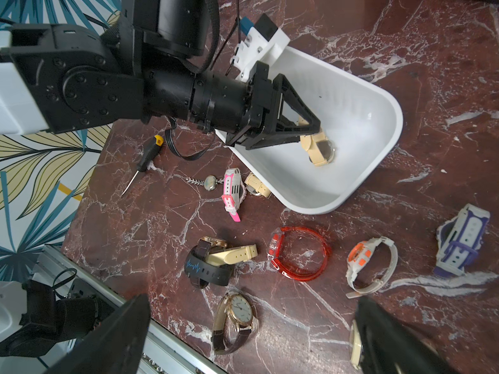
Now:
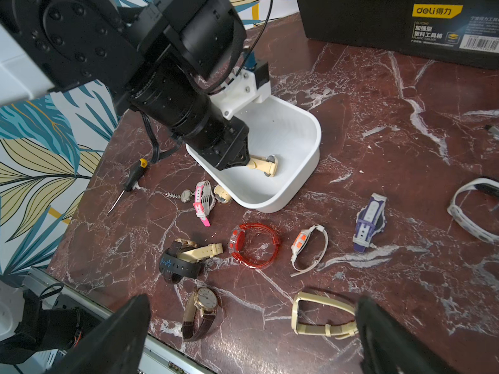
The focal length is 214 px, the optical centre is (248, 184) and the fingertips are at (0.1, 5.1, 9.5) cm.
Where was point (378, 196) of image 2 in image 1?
[478, 211]
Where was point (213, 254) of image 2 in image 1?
[247, 258]
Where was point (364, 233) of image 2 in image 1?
[458, 260]
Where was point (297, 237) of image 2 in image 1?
[356, 249]
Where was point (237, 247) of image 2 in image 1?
[277, 254]
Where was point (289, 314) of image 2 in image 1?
[344, 340]
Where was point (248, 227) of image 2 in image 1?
[290, 229]
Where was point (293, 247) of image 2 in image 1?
[351, 263]
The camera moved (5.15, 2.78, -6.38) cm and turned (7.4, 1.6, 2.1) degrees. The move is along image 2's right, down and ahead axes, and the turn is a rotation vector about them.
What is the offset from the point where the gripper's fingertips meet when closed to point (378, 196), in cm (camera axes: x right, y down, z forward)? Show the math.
In image 1: (478, 211)
Lens distortion: small
With the camera's turn undone = (478, 211) rotated by (-7.4, -1.6, -2.1) degrees = (472, 230)
Parallax in x = 472 − 378 = 94 px
Pixels from centre = 472 − 248 = 224 px
Depth = (focal length × move right − pixels from centre × move ahead) / parallax = (214 × 5.15 − 224 × (-6.38)) / 94 = (1102.1 − (-1429.12)) / 94 = 2531.22 / 94 = 26.9 cm
Right of the camera ≈ 16.5 cm
Down from the camera ≈ 1.5 cm
From the fingertips = (right, down, depth) − fingertips = (16.5, 1.5, 26.9) − (0.1, 5.1, 9.5) = (16.4, -3.6, 17.4) cm
Is that point where the fingertips would close? no
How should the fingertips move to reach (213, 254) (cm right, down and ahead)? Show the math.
In image 1: (247, 258)
Lens distortion: small
With the camera's turn undone = (247, 258) rotated by (-7.4, -1.6, -2.1) degrees = (244, 291)
Parallax in y = 291 − 254 = 37 px
Pixels from centre = 291 − 184 = 107 px
Depth = (focal length × move down − pixels from centre × move ahead) / parallax = (214 × 2.78 − 107 × (-6.38)) / 37 = (594.92 − (-682.66)) / 37 = 1277.58 / 37 = 34.5 cm
Right of the camera ≈ -5.6 cm
Down from the camera ≈ 10.6 cm
From the fingertips = (right, down, depth) − fingertips = (-5.6, 10.6, 34.5) − (0.1, 5.1, 9.5) = (-5.7, 5.5, 25.0) cm
Is that point where the fingertips would close? no
